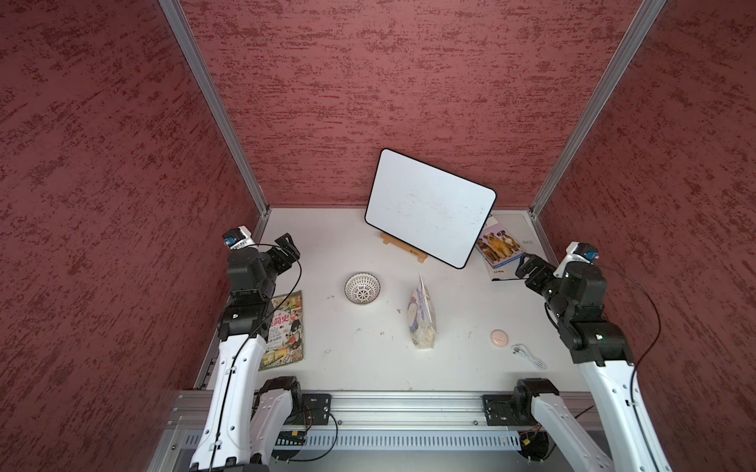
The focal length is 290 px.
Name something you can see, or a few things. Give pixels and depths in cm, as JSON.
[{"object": "pink round puff", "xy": [499, 338], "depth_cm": 86.5}]
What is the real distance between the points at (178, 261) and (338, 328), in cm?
48.5
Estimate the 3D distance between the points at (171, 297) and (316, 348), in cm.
40.7
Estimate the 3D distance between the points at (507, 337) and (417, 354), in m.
0.28
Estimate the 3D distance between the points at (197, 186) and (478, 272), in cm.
95.4
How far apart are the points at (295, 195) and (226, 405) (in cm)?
92.1
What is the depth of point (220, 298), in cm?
96.0
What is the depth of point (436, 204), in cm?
95.3
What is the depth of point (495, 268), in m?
1.02
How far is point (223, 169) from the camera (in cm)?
97.8
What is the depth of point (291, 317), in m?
0.91
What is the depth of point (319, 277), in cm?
96.2
